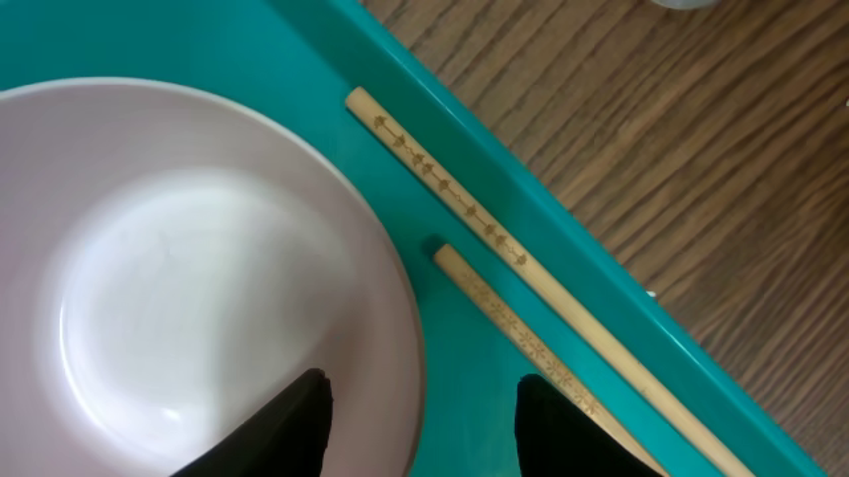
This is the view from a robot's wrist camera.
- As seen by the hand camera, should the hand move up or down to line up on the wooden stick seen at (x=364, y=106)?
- Up
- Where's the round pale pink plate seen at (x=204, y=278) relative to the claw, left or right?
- Left
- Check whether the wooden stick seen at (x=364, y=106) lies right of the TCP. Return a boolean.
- False
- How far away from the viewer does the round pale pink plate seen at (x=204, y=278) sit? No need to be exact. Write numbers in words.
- Five inches
